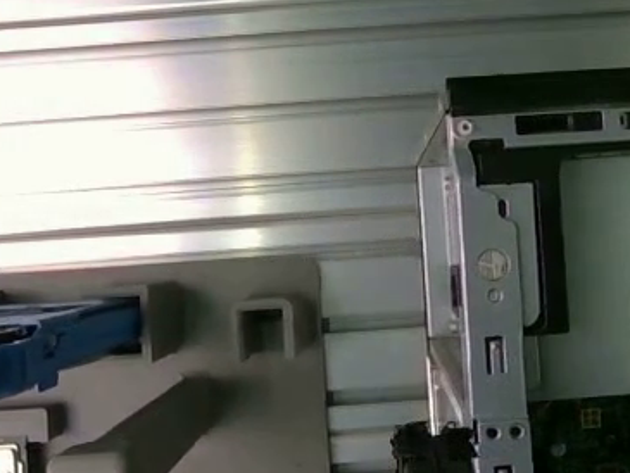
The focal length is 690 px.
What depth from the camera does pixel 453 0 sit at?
14.42 inches

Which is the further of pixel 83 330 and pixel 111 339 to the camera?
pixel 111 339

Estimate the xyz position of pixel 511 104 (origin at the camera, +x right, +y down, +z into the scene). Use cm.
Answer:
(6.0, -4.0, 20.1)

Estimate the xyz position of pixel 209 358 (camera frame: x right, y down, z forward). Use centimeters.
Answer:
(-5.5, 6.5, 37.4)

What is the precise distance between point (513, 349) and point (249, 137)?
222 mm

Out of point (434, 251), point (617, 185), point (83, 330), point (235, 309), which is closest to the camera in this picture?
point (617, 185)

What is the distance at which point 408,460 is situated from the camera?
154 millimetres

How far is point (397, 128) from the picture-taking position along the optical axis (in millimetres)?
369

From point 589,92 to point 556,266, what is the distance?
5.4 centimetres

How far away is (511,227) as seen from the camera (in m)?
0.197

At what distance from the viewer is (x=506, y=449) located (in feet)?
0.642

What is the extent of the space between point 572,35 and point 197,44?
0.677 feet

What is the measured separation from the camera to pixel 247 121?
377mm

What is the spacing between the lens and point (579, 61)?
0.359 metres

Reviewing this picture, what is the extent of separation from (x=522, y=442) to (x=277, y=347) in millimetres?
186

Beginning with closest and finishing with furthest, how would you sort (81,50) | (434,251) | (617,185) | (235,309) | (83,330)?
(617,185), (83,330), (235,309), (434,251), (81,50)

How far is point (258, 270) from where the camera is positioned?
14.64 inches

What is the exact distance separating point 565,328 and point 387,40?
8.70 inches

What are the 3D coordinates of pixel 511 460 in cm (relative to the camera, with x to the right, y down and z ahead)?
(5.7, 6.5, 19.6)

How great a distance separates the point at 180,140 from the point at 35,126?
0.080 m

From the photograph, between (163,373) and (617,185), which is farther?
(163,373)

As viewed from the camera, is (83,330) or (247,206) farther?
(247,206)

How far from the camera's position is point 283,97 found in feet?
1.231
